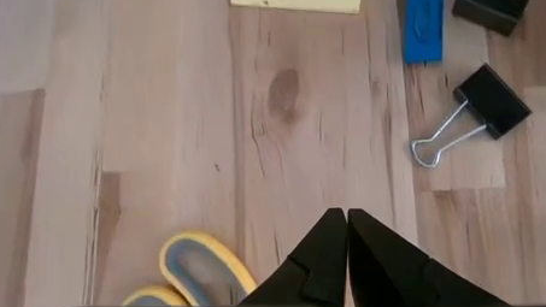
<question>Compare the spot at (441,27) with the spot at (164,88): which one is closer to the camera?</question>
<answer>The spot at (441,27).</answer>
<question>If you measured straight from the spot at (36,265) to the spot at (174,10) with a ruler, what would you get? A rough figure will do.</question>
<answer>17 centimetres.</answer>
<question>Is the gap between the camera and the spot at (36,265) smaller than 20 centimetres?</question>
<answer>No.</answer>
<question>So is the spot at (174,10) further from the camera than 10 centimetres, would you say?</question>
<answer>Yes.</answer>
